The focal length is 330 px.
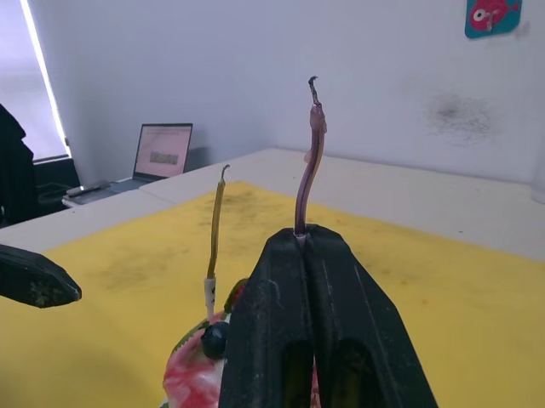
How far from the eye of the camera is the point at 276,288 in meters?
0.067

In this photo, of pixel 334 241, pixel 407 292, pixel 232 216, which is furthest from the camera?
pixel 232 216

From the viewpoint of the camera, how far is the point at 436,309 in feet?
0.841

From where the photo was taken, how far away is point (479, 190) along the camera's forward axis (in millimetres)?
512

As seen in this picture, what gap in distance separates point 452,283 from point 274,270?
0.268 meters

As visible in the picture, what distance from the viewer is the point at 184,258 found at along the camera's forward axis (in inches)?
14.42

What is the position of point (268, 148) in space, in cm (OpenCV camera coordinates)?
(-1.5, -15.4, 94.1)

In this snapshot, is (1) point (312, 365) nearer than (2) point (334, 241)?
Yes

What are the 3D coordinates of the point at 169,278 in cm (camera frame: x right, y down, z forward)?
(-10.4, 7.5, 33.2)

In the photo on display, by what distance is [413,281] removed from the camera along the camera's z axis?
29.2 centimetres

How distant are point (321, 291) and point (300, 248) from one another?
0.058 ft

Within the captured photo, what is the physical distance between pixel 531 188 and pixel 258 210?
1.316ft

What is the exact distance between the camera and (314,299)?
6.8 cm

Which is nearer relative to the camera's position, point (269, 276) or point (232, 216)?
point (269, 276)

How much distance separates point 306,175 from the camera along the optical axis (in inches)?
3.93

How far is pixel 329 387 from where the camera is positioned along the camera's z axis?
6.2cm

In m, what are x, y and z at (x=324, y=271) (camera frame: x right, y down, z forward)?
(0.011, 0.015, 0.071)

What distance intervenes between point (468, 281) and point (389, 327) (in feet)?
0.892

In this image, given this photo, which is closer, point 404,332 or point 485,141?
point 404,332

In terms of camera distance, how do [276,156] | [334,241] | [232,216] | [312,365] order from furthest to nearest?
[276,156] → [232,216] → [334,241] → [312,365]

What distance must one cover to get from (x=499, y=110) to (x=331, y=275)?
0.600 meters

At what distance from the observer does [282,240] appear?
0.273 feet

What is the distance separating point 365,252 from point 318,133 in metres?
0.273
